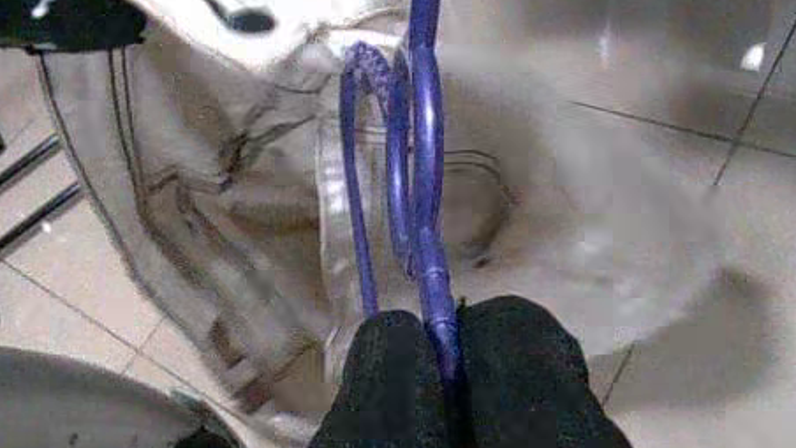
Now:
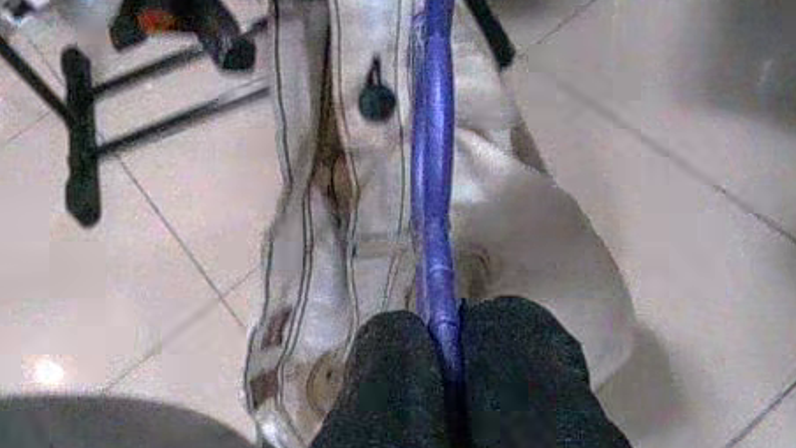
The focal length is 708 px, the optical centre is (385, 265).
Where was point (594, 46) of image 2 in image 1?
hidden
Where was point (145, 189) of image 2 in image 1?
[37, 280]
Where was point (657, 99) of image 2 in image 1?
[489, 47]
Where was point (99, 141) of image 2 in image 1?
out of view
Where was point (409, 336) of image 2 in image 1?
on the gripper
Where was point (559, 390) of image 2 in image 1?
on the gripper
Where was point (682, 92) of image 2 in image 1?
[509, 34]
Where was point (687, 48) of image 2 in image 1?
out of view
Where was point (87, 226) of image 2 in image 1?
out of view
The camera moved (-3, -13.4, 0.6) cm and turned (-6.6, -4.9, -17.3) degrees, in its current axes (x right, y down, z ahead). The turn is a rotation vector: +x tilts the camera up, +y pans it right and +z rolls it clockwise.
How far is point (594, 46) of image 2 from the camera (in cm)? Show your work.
Same point in image 1: hidden, so can't triangulate
Estimated depth ~ 103.7 cm
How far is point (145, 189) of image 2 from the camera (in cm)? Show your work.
Same point in image 1: (37, 280)
Lens distortion: small
Corrected for the turn = (37, 280) rotated by (6.6, 4.9, 17.3) degrees = (128, 107)
Disparity in y = 107 - 189 = -82 px
Pixels from centre = 107 - 265 = -158 px
Depth = (focal length * move down - pixels from centre * move ahead) / disparity = (708 * (-13.4) - (-158) * 0.6) / (-82) = (-9487.2 - (-94.8)) / (-82) = -9392.4 / (-82) = 114.5 cm
